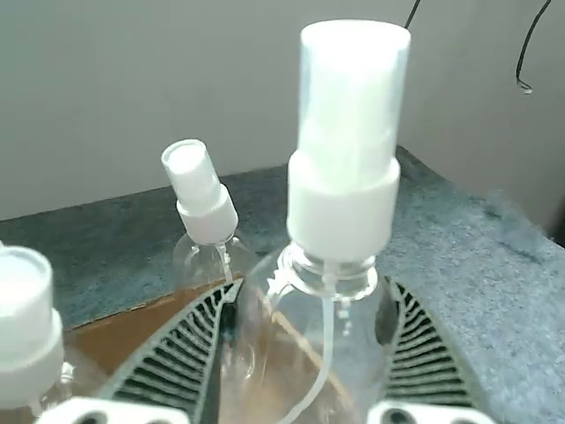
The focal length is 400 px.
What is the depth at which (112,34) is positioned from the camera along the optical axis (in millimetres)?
312

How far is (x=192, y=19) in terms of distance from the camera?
1.090 feet

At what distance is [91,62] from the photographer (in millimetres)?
315

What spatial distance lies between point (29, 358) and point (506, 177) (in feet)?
2.475

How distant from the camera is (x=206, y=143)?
0.398 metres

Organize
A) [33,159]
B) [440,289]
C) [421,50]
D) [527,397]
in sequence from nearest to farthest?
[527,397]
[440,289]
[33,159]
[421,50]

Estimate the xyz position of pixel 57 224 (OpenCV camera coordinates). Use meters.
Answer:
(-0.200, 0.010, 0.340)

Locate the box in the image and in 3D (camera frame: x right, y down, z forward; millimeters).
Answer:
[132, 334], at (-89, 68, 222)

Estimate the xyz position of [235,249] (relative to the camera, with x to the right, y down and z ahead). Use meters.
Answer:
(-0.026, 0.017, 0.181)

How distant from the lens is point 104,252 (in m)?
0.315

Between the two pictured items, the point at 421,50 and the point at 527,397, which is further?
the point at 421,50

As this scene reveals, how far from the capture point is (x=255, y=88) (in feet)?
1.287

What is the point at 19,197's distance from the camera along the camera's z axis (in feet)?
1.111

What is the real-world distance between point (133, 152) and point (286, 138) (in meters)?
0.160

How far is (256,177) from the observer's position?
0.430 m

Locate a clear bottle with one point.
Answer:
[340, 203]

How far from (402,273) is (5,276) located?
10.82 inches

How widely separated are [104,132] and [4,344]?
294mm

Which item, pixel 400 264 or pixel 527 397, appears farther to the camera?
pixel 400 264
